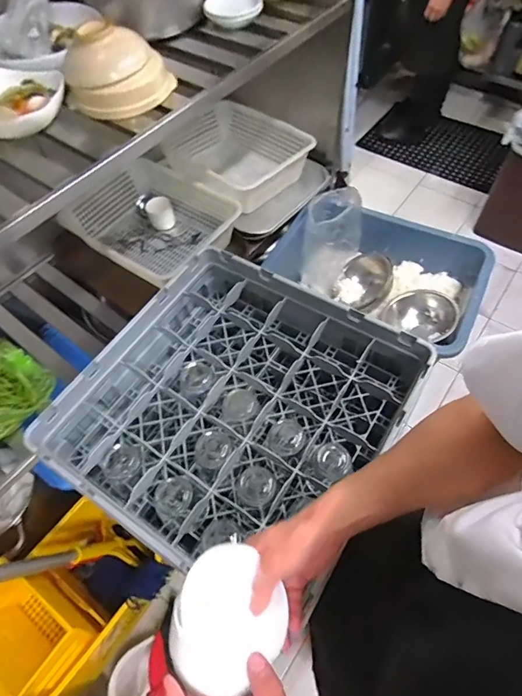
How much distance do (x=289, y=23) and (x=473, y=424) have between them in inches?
34.66

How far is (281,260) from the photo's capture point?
126.8 centimetres

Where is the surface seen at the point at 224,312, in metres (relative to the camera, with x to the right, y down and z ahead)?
(-0.073, -0.070, 0.819)

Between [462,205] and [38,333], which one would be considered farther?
[462,205]

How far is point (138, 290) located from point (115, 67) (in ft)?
1.94

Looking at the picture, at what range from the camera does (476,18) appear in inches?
84.60

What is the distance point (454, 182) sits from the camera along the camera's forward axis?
7.274 ft

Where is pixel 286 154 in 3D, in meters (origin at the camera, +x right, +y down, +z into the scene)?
(0.075, -0.573, 1.233)

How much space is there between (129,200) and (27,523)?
2.918 feet

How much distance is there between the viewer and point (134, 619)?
42.93 inches

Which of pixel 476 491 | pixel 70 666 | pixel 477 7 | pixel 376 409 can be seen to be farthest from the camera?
pixel 477 7

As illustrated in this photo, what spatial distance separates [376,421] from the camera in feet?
2.52

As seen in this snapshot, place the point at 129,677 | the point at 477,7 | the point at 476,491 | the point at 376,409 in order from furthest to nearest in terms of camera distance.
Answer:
the point at 477,7, the point at 129,677, the point at 376,409, the point at 476,491

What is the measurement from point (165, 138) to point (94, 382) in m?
0.77

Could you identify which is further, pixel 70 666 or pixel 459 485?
pixel 70 666

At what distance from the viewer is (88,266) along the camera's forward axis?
1116 millimetres

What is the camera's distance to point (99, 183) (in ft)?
3.76

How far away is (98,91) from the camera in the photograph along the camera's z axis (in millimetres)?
677

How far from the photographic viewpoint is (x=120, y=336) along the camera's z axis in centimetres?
75.9

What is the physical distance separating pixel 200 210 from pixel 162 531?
32.73 inches

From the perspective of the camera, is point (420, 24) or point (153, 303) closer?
point (153, 303)

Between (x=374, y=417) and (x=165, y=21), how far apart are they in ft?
2.89

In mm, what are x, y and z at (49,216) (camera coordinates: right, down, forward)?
(-527, -327, 1037)
